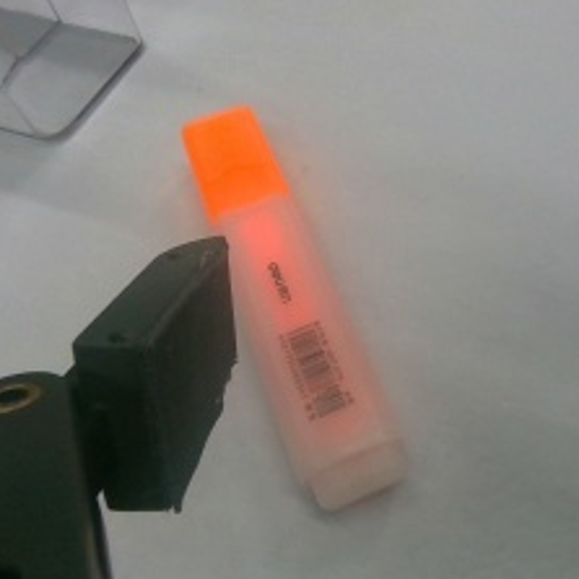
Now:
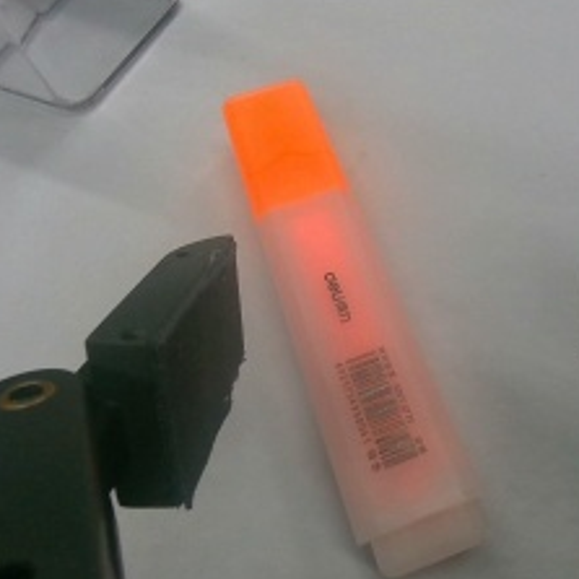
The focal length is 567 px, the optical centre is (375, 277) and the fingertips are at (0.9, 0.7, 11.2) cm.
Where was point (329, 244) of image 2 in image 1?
[273, 239]
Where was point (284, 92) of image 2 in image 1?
[234, 116]
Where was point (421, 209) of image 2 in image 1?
[357, 211]
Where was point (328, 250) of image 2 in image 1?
[272, 244]
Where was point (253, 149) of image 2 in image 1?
[207, 165]
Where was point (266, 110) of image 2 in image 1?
[218, 132]
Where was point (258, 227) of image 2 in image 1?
[213, 228]
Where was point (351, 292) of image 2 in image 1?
[291, 278]
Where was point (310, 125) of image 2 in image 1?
[256, 143]
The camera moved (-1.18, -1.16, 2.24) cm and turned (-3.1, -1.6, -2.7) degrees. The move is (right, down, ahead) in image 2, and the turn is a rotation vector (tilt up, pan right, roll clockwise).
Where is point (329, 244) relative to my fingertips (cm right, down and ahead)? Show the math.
Match in image 1: (273, 239)
Lens distortion: small
Without the rotation = (273, 239) rotated by (3.1, 1.6, 2.7) degrees = (291, 204)
Shift in y = 204 - 244 = -40 px
Pixels from centre = 204 - 277 = -73 px
Depth = (focal length · move down - pixels from centre · move ahead) / shift = (567 · (-1.16) - (-73) · 2.24) / (-40) = (-657.72 - (-163.52)) / (-40) = -494.2 / (-40) = 12.4 cm
Right of the camera = (x - centre x) · depth / focal length = (329 - 375) · 12.4 / 567 = -1.0 cm
Down from the camera = (y - centre y) · depth / focal length = (244 - 277) · 12.4 / 567 = -0.7 cm
From the fingertips = (right, down, depth) - fingertips = (-1.0, -0.7, 12.4) - (0.9, 0.7, 11.2) = (-1.9, -1.4, 1.2) cm
Between the fingers? maybe
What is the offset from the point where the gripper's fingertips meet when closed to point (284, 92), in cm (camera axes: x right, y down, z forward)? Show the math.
Match in image 1: (234, 116)
Lens distortion: small
Without the rotation = (234, 116) rotated by (3.1, 1.6, 2.7) degrees = (257, 77)
Shift in x = 257 - 284 = -27 px
Pixels from centre = 257 - 375 = -118 px
Depth = (focal length · move right - pixels from centre · move ahead) / shift = (567 · (-1.18) - (-118) · 2.24) / (-27) = (-669.06 - (-264.32)) / (-27) = -404.74 / (-27) = 15.0 cm
Right of the camera = (x - centre x) · depth / focal length = (284 - 375) · 15.0 / 567 = -2.4 cm
Down from the camera = (y - centre y) · depth / focal length = (92 - 277) · 15.0 / 567 = -4.9 cm
From the fingertips = (right, down, depth) - fingertips = (-2.4, -4.9, 15.0) - (0.9, 0.7, 11.2) = (-3.3, -5.6, 3.8) cm
Between the fingers? no
